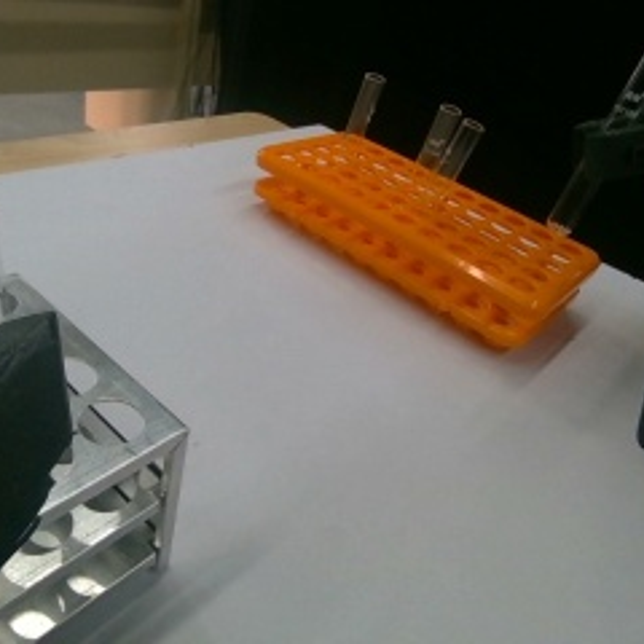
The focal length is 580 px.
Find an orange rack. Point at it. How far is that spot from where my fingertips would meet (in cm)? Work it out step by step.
Where the fingertips would meet: pixel (344, 332), depth ≈ 11.2 cm
Orange rack: pixel (487, 266), depth ≈ 37.3 cm
Ahead = object depth − fingertip depth = 37.3 − 11.2 = 26.1 cm
Right of the fingertips ≈ 11.5 cm
Down from the fingertips ≈ -3.7 cm
Total distance = √(ahead² + right² + down²) = √(26.1² + 11.5² + (-3.7)²) = 28.8 cm
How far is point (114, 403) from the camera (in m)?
0.19
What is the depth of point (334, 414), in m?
0.30
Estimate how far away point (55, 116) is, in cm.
223.0
